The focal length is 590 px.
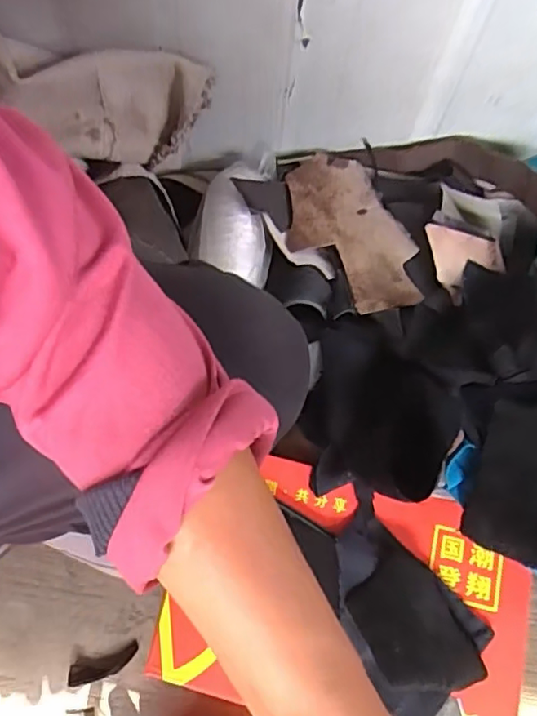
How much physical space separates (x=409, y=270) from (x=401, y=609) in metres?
0.308

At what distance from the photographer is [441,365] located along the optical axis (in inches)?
20.10

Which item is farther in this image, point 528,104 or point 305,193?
point 305,193

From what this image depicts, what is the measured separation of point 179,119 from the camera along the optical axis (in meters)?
0.516

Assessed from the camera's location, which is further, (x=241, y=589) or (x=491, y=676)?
(x=491, y=676)

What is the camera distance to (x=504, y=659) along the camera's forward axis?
514mm

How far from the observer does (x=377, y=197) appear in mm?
590

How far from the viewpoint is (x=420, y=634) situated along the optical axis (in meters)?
0.497

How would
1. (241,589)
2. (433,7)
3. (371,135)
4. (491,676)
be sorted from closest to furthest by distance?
1. (241,589)
2. (433,7)
3. (491,676)
4. (371,135)

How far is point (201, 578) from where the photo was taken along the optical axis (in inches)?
8.83

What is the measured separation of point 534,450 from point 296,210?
31.4 cm

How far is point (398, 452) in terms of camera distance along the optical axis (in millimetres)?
492

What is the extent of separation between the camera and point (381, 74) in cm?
52.3

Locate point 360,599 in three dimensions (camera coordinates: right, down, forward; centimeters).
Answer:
(7.7, 20.6, 50.0)

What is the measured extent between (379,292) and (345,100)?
0.178 metres

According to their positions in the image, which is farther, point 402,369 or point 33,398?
point 402,369

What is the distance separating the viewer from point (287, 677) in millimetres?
213

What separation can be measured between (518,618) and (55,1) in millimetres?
668

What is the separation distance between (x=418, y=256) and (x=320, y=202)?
0.112 m

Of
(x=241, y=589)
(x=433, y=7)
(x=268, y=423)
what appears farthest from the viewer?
(x=433, y=7)

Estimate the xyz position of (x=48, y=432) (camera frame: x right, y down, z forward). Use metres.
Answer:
(-0.092, 0.031, 0.236)

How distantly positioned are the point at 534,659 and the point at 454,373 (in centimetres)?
32.8

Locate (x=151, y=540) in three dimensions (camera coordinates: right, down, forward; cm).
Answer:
(-4.5, 7.0, 21.9)
